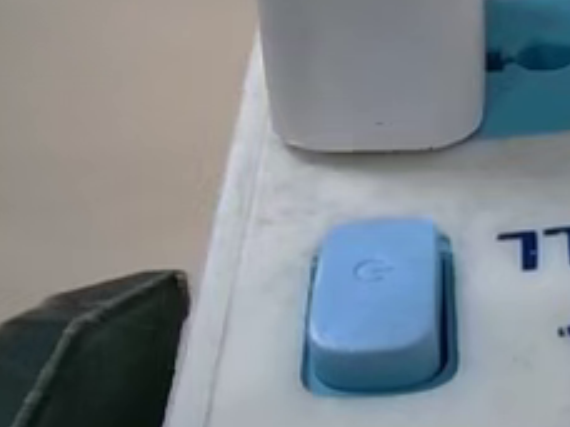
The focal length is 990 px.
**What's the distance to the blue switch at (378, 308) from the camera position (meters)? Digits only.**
0.079

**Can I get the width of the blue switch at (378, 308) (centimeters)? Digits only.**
1.1

